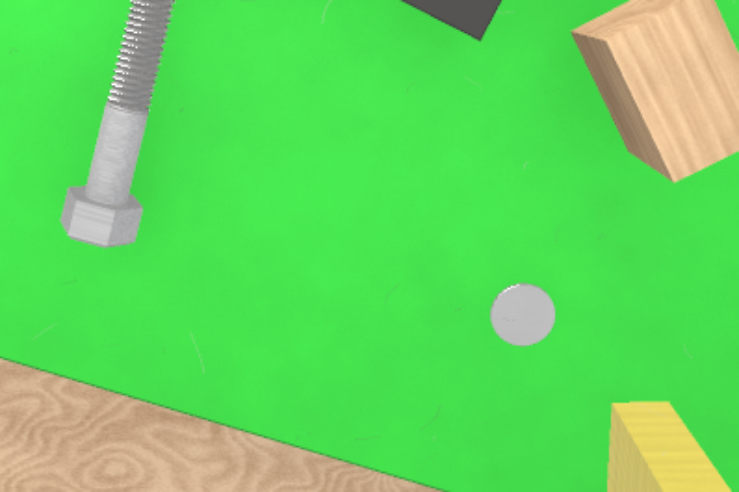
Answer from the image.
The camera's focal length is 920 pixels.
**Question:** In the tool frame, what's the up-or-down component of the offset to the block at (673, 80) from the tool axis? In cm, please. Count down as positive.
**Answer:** -4.1

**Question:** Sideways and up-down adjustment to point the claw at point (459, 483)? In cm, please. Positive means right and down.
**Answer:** +5.4, +13.2

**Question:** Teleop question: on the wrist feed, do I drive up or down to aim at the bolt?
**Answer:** up

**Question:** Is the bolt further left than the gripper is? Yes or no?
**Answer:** Yes

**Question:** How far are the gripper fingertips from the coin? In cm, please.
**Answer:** 21.9

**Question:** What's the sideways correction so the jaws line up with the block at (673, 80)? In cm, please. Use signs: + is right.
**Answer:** +11.3

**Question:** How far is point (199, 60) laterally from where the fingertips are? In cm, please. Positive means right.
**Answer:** -4.6

